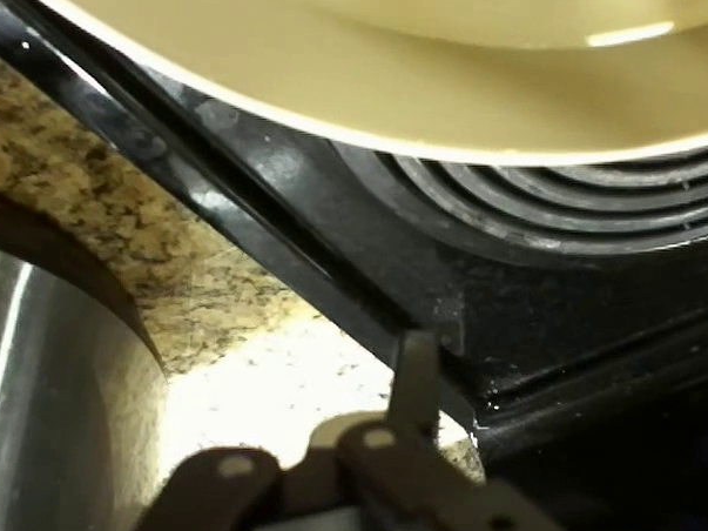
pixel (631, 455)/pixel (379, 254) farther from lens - Pixel (631, 455).
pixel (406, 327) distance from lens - 36.1cm.
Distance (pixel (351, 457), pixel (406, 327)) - 24.6cm.
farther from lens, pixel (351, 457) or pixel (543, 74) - Pixel (543, 74).
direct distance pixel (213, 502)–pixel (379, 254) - 22.5cm.
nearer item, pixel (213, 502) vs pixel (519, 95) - Pixel (213, 502).
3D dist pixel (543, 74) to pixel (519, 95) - 1.0cm.
